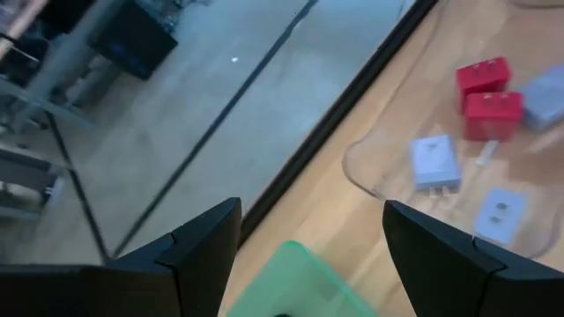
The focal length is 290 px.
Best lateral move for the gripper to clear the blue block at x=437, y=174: left.
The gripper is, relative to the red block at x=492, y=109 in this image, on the left.
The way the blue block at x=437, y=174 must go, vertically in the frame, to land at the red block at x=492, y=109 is up.
